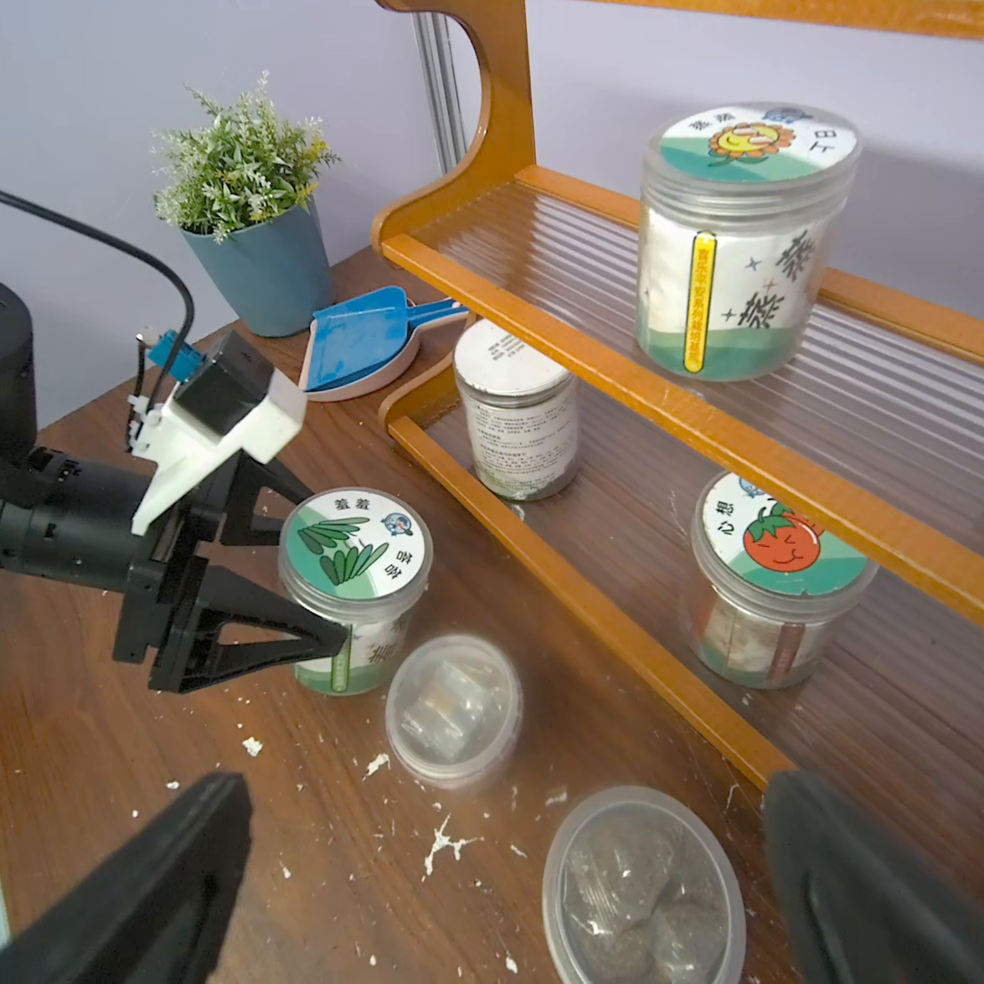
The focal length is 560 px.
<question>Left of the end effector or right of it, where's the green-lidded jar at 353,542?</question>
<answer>left</answer>
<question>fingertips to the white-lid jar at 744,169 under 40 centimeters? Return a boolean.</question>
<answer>true</answer>
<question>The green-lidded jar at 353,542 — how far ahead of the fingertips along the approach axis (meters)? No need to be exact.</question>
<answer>0.21 meters</answer>
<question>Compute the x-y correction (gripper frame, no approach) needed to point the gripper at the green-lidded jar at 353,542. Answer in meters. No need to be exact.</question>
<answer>left 0.07 meters; down 0.08 meters</answer>
